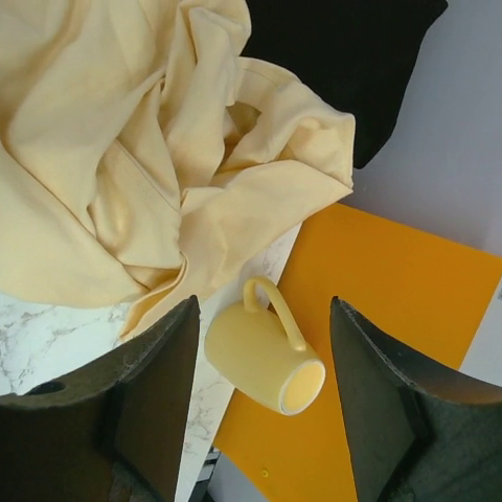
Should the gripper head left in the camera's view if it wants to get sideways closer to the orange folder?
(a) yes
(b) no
(b)
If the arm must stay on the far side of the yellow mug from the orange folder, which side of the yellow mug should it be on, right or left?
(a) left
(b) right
(a)
